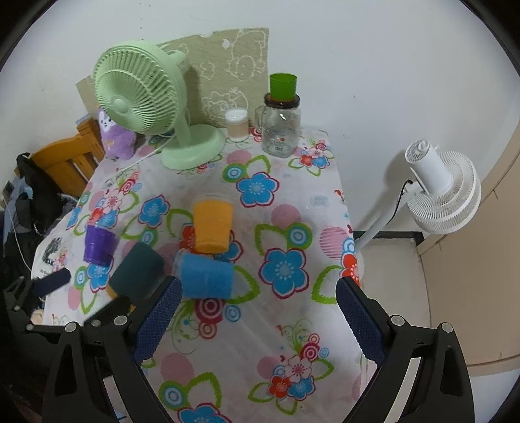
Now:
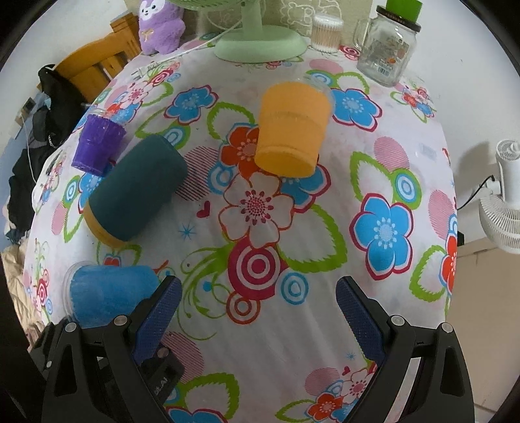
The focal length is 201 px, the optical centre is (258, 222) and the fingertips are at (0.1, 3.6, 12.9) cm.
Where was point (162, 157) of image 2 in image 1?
[147, 256]
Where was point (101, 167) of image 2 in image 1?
[104, 261]
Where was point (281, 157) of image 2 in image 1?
[208, 246]
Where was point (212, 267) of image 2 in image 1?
[186, 311]
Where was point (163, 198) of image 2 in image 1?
[152, 278]
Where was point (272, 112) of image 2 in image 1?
[198, 221]
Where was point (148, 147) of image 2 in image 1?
[138, 251]
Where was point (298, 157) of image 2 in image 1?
[215, 245]
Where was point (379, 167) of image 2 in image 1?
[275, 229]
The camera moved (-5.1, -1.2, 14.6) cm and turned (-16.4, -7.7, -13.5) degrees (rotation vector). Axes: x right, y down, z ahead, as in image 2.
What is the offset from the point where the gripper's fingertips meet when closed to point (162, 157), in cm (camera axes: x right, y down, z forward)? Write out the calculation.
In image 1: (147, 256)
Lens distortion: too large to triangulate
Depth ≈ 15.3 cm
Right of the camera ≈ -8.3 cm
Down from the camera ≈ -5.6 cm
Offset = (right, down, depth) - fingertips = (-8.3, -5.6, 15.3) - (0.1, 3.6, 12.9) = (-8.4, -9.2, 2.4) cm
Would closing now pinch that exact spot? no
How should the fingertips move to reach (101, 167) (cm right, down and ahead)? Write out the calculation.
In image 1: (104, 261)
Lens distortion: too large to triangulate
Depth ≈ 19.8 cm
Right of the camera ≈ -20.8 cm
Down from the camera ≈ -7.3 cm
Offset = (right, down, depth) - fingertips = (-20.8, -7.3, 19.8) - (0.1, 3.6, 12.9) = (-20.9, -10.9, 6.9) cm
Would closing now pinch that exact spot? no
